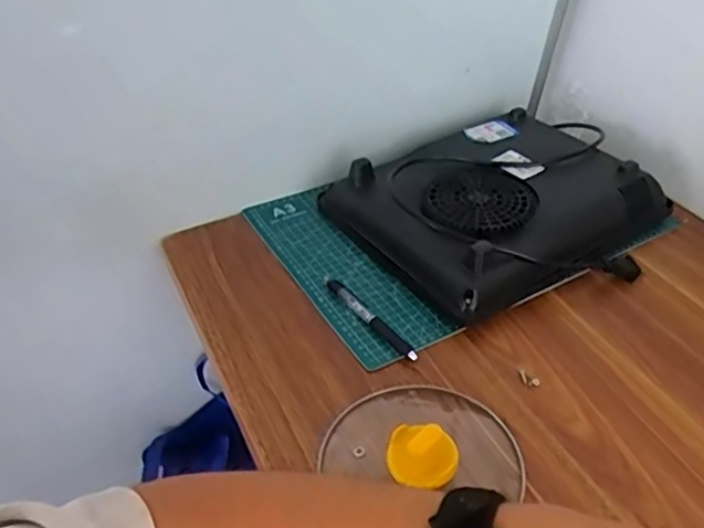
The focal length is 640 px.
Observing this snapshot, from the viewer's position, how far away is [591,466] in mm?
524

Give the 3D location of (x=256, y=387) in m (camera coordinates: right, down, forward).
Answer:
(-0.086, 0.112, 0.588)

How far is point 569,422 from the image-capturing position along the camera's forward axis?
55.0 centimetres

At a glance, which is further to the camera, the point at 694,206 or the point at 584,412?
the point at 694,206

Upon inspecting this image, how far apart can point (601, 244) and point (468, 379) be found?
9.73 inches

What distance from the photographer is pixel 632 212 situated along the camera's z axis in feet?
2.38

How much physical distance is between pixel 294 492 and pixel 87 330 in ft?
2.36

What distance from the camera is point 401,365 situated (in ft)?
1.95

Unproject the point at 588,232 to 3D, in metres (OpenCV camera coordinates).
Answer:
(0.263, -0.035, 0.696)

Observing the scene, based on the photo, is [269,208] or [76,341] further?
[76,341]

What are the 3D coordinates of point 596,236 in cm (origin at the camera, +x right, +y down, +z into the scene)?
(27.3, -3.0, 70.0)

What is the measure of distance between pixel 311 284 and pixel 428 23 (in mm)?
336

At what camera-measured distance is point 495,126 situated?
82.9 cm

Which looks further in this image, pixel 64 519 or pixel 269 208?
pixel 269 208

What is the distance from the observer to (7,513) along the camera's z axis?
0.30 m

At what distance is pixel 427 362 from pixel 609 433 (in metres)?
0.17

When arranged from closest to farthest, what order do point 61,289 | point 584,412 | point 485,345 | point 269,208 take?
1. point 584,412
2. point 485,345
3. point 269,208
4. point 61,289

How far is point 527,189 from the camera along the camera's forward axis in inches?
28.31

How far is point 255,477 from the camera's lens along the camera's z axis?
0.33 m

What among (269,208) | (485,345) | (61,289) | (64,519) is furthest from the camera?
(61,289)

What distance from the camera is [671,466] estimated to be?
20.19 inches

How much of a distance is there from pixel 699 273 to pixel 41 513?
66.7 cm

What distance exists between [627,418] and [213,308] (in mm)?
419
